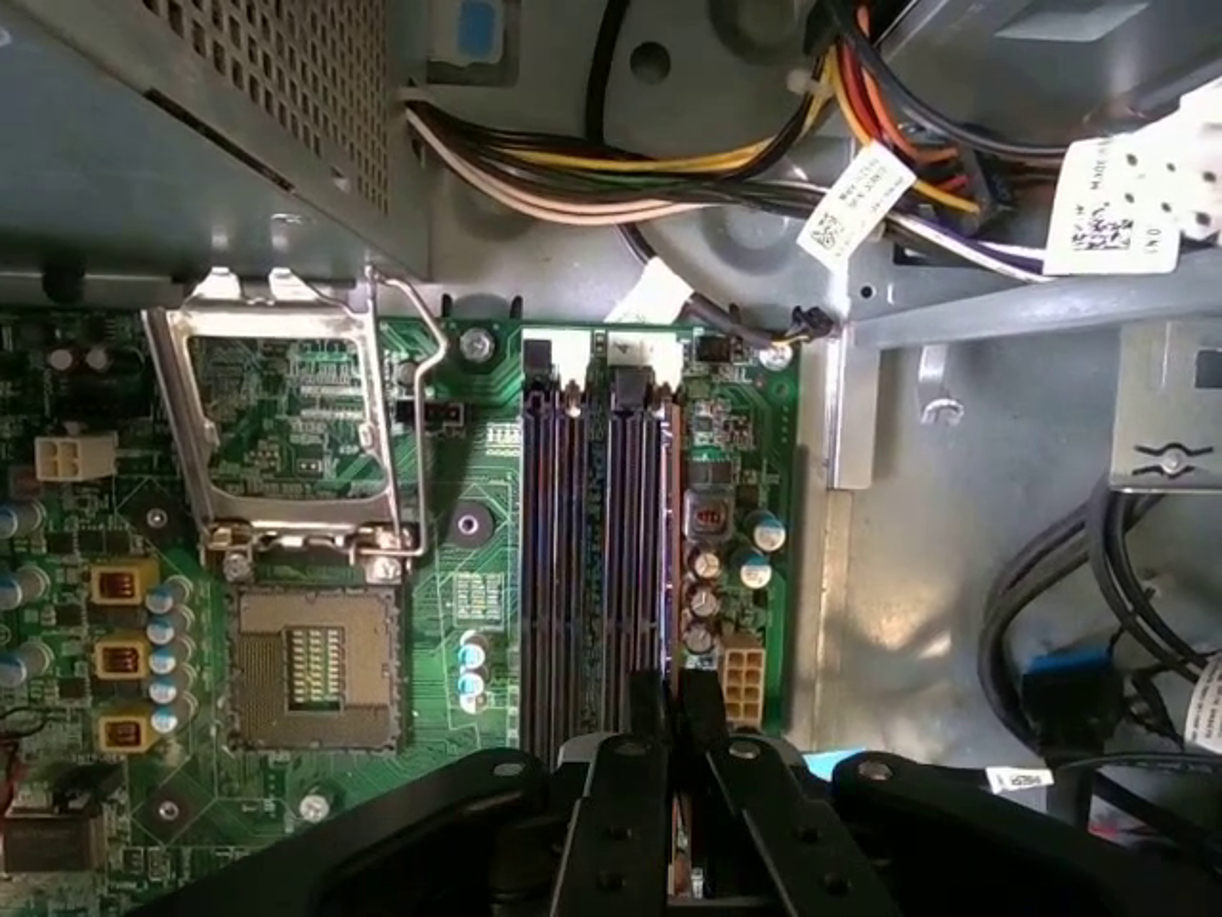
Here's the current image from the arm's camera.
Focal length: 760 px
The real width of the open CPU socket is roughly 0.041 metres.
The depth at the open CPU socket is 0.186 metres.
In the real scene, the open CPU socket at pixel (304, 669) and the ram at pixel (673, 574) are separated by 0.094 metres, point to point.
